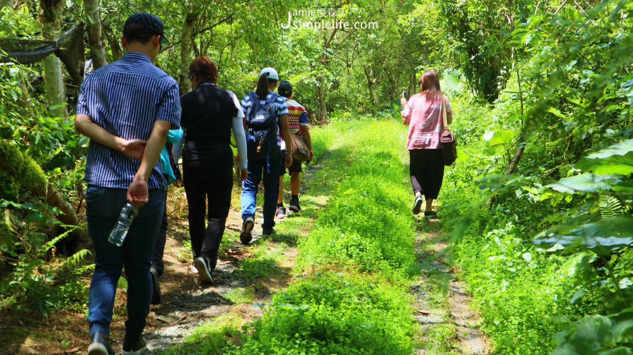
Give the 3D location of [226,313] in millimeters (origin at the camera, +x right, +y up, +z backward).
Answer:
(-753, -1144, -4445)

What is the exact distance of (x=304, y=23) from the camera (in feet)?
72.9

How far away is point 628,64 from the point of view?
15.3 feet

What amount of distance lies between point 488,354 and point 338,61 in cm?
3197

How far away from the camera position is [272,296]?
4109mm

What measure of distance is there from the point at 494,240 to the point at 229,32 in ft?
26.1

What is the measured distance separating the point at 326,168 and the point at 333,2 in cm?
1628

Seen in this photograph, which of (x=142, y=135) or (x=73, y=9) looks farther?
(x=73, y=9)

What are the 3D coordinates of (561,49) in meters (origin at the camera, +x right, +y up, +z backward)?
(0.60, 0.31, -1.29)

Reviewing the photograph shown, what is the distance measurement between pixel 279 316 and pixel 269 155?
3470 mm

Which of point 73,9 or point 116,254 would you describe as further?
point 73,9

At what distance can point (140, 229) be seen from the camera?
3225 millimetres

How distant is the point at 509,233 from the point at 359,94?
35790 millimetres

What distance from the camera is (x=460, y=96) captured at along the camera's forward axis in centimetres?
1814

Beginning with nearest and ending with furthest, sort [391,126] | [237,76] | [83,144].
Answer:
[83,144]
[237,76]
[391,126]

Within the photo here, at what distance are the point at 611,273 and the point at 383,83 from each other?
130ft

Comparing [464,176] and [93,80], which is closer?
[93,80]

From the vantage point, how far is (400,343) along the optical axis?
3533 mm

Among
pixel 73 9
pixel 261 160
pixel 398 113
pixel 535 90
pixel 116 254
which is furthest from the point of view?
pixel 398 113

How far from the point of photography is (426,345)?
3959 mm

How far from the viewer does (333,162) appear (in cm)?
1483

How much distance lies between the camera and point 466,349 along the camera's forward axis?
3955mm

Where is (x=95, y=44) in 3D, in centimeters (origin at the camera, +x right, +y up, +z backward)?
(-241, 145, -577)
